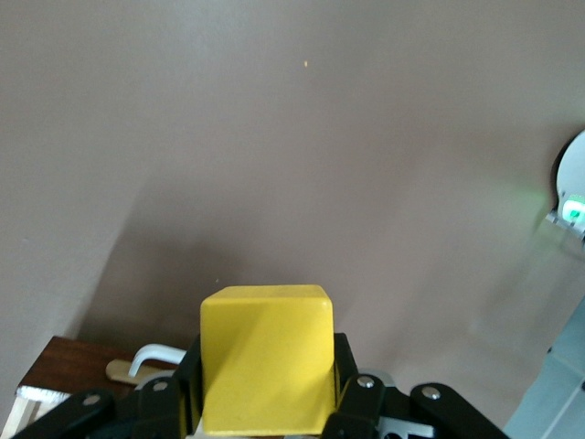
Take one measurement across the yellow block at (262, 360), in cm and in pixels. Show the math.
True size: about 4.8 cm
Edge pixels: (202, 362), (334, 358)
Size in pixels = sqrt((334 - 202)^2 + (362 - 358)^2) = 132 px
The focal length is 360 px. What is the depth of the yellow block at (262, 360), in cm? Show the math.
Depth = focal length * true size / size in pixels = 360 * 4.8 / 132 = 13.1 cm
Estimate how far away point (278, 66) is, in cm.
43.9
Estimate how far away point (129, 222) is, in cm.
44.6
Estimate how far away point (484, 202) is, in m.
0.576
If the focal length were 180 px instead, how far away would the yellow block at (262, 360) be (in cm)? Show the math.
Depth = focal length * true size / size in pixels = 180 * 4.8 / 132 = 6.5 cm
